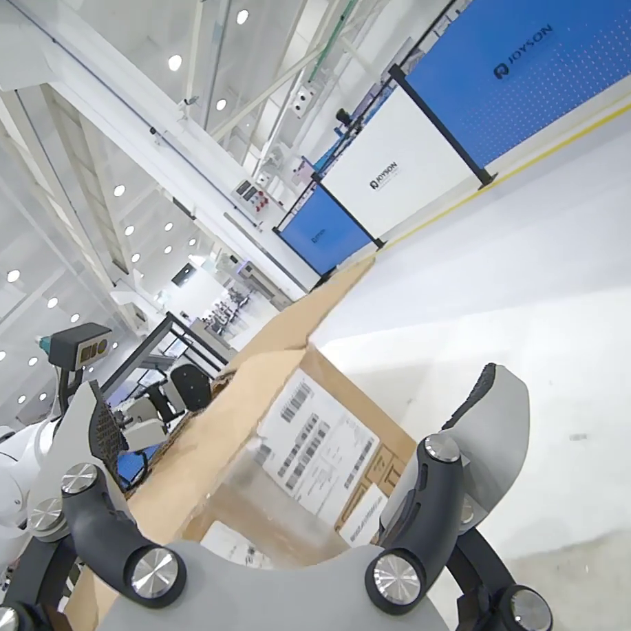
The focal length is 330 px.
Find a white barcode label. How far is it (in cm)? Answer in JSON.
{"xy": [320, 460], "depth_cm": 24.4}
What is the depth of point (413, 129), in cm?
270.4
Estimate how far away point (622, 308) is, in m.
0.240
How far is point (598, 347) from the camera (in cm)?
23.7
